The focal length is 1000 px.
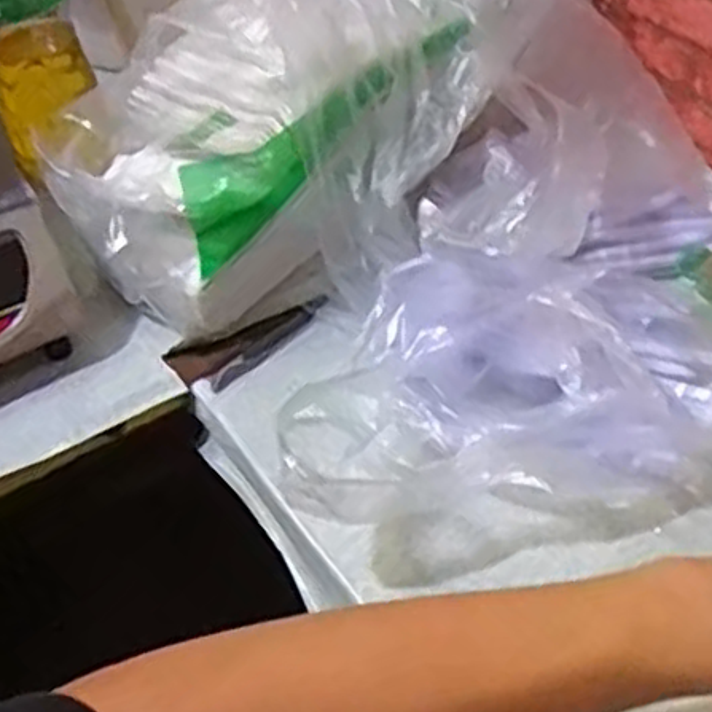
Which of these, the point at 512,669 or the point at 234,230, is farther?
the point at 234,230

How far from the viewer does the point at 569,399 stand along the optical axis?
0.565m

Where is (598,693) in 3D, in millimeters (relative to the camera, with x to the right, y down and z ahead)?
(91, 127, 371)

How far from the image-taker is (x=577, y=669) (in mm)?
367

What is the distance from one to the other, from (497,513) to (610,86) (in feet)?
1.031

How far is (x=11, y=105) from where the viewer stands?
0.818 metres

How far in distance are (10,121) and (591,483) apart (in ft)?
1.815

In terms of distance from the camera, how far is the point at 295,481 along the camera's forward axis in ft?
1.586

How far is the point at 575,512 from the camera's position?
1.837 ft

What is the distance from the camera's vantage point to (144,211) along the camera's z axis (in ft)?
2.056

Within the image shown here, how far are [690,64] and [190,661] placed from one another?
60.0cm

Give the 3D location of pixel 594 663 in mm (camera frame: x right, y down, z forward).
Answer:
(88, 114, 367)

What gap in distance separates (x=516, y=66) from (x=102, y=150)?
283mm

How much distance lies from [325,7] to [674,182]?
10.94 inches

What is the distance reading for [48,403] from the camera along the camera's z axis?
638 mm

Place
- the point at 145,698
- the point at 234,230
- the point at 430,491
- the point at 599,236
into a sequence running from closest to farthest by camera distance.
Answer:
the point at 145,698, the point at 430,491, the point at 234,230, the point at 599,236

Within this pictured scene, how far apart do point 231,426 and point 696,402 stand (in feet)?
0.932

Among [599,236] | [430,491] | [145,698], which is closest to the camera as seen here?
[145,698]

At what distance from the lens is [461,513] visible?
0.558 meters

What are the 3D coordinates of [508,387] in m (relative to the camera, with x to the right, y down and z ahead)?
(0.088, 0.019, 0.575)

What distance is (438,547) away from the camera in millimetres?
558

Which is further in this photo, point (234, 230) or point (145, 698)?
point (234, 230)
